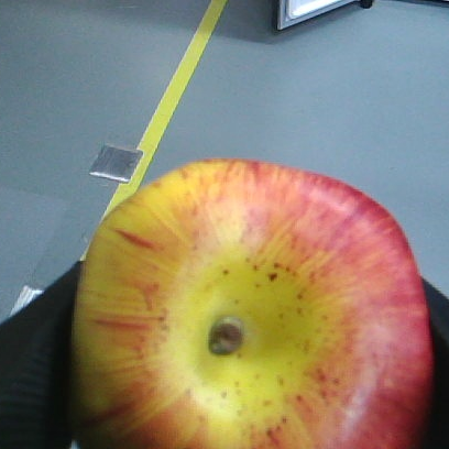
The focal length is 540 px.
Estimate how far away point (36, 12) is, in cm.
196.7
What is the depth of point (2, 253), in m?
1.36
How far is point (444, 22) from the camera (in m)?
1.89
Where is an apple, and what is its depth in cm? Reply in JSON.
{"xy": [251, 314], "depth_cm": 9.8}
